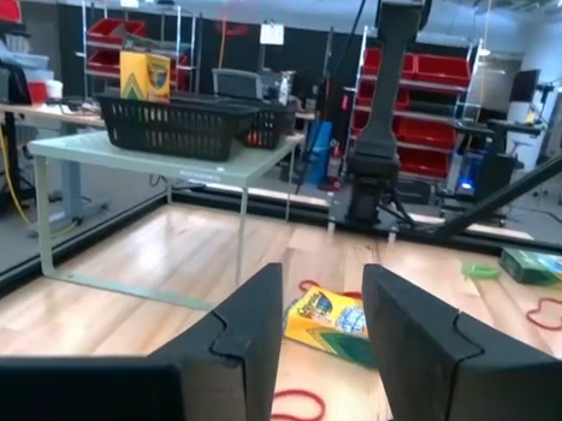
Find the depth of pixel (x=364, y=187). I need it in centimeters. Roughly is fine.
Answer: In this image, the depth of pixel (x=364, y=187) is roughly 68 cm.
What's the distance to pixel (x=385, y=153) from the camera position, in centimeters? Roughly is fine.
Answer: From where the picture was taken, pixel (x=385, y=153) is about 65 cm away.
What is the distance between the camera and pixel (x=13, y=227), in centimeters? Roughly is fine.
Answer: From the viewpoint of this photo, pixel (x=13, y=227) is 241 cm away.
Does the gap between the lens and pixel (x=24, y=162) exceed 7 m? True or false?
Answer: false
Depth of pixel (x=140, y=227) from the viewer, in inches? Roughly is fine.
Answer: Looking through the camera, pixel (x=140, y=227) is about 24 in away.
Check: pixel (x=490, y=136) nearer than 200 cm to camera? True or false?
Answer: false
